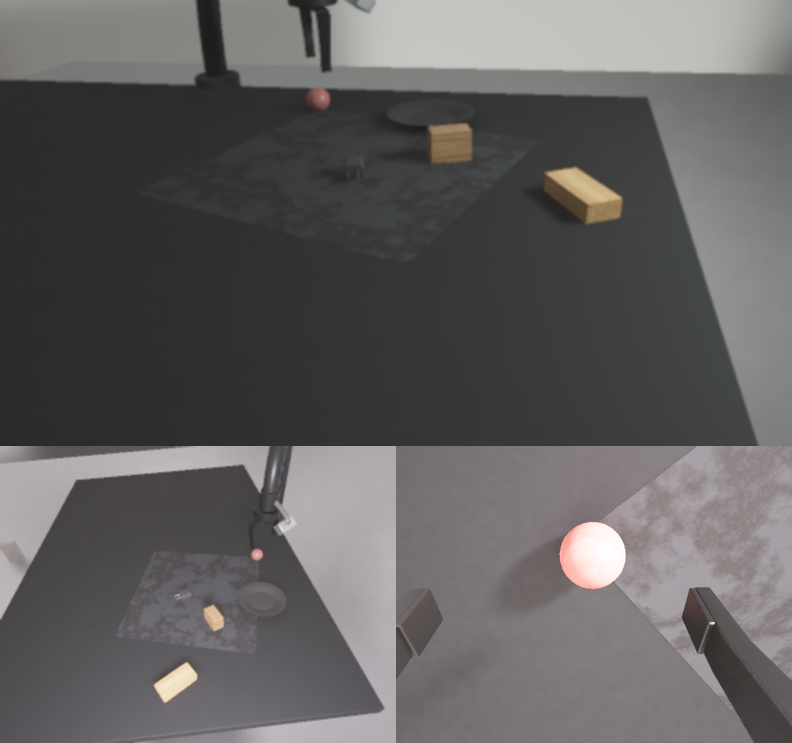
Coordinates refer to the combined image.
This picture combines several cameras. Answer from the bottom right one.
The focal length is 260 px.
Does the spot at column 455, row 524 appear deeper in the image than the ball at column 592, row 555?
yes

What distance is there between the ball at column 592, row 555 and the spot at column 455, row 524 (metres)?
~0.096 metres

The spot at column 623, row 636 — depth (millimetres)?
~231 millimetres

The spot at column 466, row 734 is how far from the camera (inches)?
~13.3 inches

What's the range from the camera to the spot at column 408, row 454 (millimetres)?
~146 millimetres

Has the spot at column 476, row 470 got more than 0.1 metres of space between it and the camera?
yes

